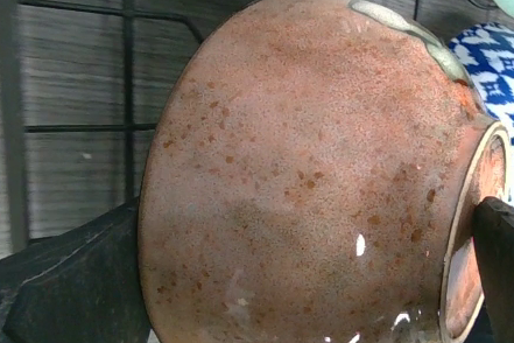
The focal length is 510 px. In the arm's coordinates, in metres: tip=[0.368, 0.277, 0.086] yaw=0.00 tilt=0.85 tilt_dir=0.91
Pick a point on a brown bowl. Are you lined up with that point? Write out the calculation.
Brown bowl: at (325, 166)
Going straight down, the gripper lands at: (319, 206)
Gap right in the image ≈ -0.019 m
Gap up in the image ≈ 0.023 m
Image right, in the arm's axes = (cos(yaw), sin(yaw)) = (cos(0.00), sin(0.00)) = (1.000, 0.000)
Image up, in the arm's axes = (-sin(yaw), cos(yaw)) = (0.000, 1.000)
Move = gap right × image right + gap up × image up = -0.019 × (1.000, 0.000) + 0.023 × (0.000, 1.000) = (-0.019, 0.023) m
Target = tip + move = (0.368, 0.277) + (-0.019, 0.023) = (0.349, 0.300) m
Length of the move = √((-0.019)² + 0.023²) = 0.030 m
Lined up (within 0.02 m)? 0.030 ≥ 0.02, so no
